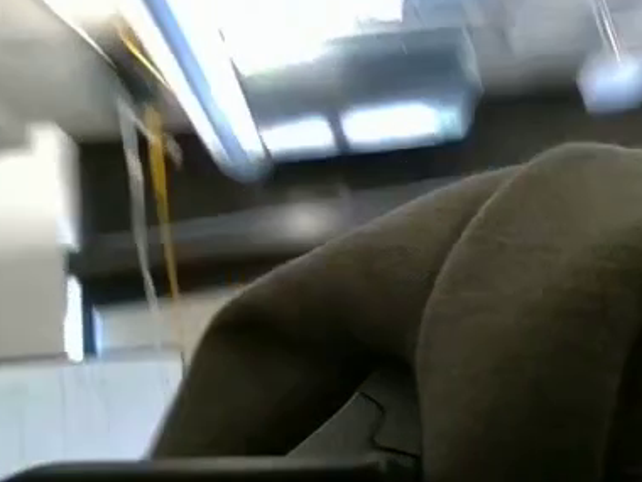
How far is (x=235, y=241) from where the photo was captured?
110.57 inches

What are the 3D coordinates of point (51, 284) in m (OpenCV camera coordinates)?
(-1.258, 0.211, 2.848)

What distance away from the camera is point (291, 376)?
3.42 inches

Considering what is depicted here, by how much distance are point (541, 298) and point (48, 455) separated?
3.193 m

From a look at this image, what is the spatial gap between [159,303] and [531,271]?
2.874 meters

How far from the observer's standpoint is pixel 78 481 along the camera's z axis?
0.039 meters

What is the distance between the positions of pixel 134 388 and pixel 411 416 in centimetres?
314.2

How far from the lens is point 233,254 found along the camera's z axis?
2.801 metres

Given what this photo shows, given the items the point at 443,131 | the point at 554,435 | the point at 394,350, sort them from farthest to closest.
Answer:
the point at 443,131 → the point at 394,350 → the point at 554,435

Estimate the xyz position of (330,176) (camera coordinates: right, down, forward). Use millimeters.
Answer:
(58, -324, 2815)

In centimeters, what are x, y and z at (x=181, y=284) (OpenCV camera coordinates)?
(-66.0, 21.5, 281.3)

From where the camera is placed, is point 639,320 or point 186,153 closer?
point 639,320

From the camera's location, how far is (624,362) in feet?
0.194

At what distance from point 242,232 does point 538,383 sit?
2.783 m

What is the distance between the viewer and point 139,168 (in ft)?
9.649

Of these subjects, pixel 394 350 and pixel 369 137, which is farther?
pixel 369 137

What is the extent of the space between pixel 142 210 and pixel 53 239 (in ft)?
1.397

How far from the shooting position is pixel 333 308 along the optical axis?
0.276 feet

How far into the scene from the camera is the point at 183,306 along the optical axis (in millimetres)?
2792

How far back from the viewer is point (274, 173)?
2.860 meters

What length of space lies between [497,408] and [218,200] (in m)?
2.869

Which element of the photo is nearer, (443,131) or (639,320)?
(639,320)

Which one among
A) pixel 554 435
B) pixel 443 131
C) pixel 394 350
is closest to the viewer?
pixel 554 435
